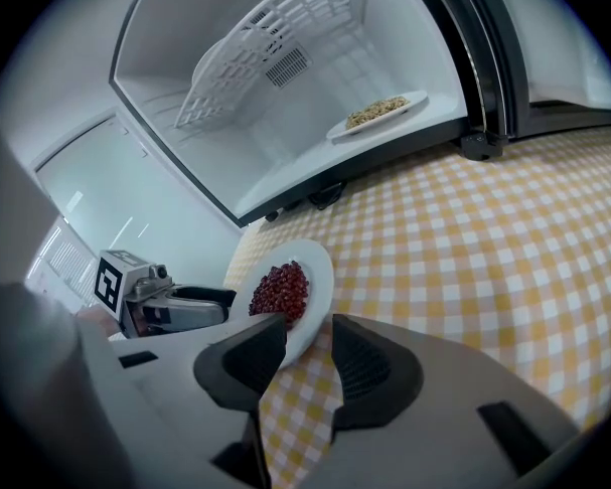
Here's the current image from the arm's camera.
Can you tell me whether the spot at (341, 140) or the spot at (263, 147) is closer to the camera?
spot at (341, 140)
Can you tell me whether the spot at (367, 219) or the spot at (221, 221) is closer to the camera?
spot at (367, 219)
Can you tell me whether the spot at (179, 255) or the spot at (243, 122) is closer to the camera?
spot at (243, 122)
